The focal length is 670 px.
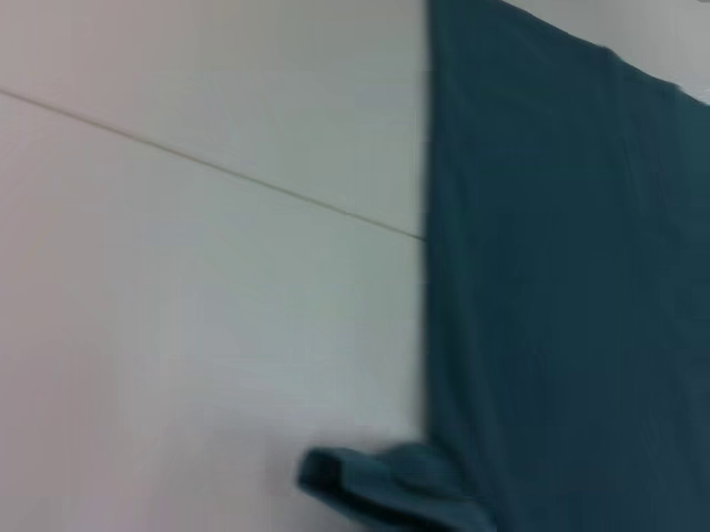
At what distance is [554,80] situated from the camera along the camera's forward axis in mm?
536

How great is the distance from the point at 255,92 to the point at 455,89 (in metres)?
0.155

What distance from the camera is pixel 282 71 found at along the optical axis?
1.311ft

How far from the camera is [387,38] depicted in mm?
474

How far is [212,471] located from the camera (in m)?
0.244

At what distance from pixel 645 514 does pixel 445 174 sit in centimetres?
20.9

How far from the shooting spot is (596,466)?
0.319 meters

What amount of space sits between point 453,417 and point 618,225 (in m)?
0.223

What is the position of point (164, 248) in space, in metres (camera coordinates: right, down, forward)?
(-0.078, -0.009, 0.290)

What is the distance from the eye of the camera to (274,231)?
323 mm

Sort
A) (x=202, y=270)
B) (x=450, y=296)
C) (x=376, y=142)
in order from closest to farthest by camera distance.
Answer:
1. (x=202, y=270)
2. (x=450, y=296)
3. (x=376, y=142)

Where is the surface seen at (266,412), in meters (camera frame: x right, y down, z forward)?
(-0.032, 0.056, 0.266)

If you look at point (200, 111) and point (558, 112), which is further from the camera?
point (558, 112)

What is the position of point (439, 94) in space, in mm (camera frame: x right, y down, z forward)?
(62, -119, 456)

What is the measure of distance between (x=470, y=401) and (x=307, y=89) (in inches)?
8.12

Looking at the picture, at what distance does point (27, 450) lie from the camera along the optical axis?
22.1 cm

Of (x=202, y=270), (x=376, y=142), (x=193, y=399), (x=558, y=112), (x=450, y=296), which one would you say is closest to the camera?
(x=193, y=399)

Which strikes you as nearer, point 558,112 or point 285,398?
point 285,398

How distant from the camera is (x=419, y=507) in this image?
0.270 meters

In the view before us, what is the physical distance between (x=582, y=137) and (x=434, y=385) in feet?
0.920

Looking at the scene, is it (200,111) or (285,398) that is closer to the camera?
(285,398)

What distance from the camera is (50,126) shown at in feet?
0.991

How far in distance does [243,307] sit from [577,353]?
184mm
